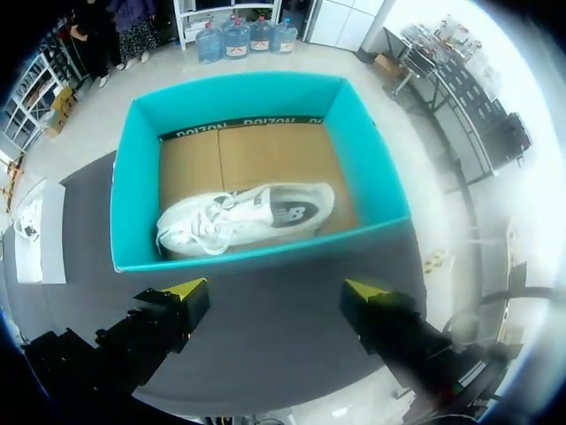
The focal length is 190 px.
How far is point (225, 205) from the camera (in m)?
0.257
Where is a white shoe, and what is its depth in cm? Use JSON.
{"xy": [244, 216], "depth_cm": 24.0}
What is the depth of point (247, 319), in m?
0.302
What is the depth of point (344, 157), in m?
0.368
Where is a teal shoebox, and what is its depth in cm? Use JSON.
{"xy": [133, 195], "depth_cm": 22.2}
